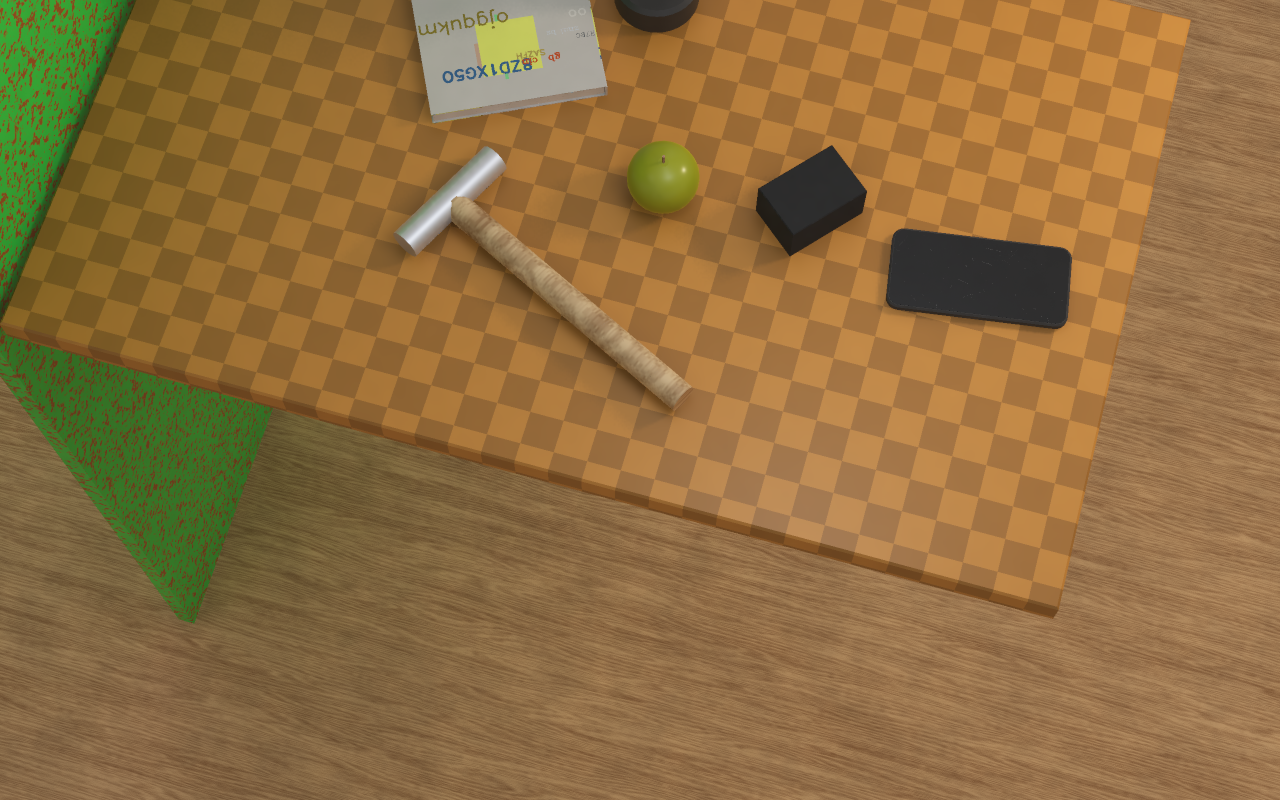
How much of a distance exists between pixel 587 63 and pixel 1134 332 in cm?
118.0

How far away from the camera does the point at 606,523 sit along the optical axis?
277.3 centimetres

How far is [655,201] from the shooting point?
1853 mm

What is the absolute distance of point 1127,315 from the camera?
2.874 metres

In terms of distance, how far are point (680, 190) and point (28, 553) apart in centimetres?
126.0

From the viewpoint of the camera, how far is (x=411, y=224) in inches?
73.22

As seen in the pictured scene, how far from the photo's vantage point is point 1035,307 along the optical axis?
1853mm

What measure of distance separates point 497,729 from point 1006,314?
1.066m

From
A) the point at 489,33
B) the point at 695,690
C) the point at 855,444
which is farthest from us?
the point at 695,690

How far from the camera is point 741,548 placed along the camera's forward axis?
2.762 m

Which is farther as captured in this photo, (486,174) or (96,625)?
(96,625)

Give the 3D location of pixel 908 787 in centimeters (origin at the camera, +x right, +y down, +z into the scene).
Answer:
(32.1, 46.3, 265.6)

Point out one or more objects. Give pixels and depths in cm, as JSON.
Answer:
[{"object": "phone", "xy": [979, 278], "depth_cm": 186.2}, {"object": "hammer", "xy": [533, 272], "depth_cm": 184.5}]

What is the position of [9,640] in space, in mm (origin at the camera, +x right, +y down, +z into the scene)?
(-772, 294, 2719)

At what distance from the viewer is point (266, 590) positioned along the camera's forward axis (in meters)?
2.742

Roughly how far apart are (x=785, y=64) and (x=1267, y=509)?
1148mm

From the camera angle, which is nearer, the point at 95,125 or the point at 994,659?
the point at 95,125

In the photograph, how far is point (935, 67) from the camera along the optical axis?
6.374 ft
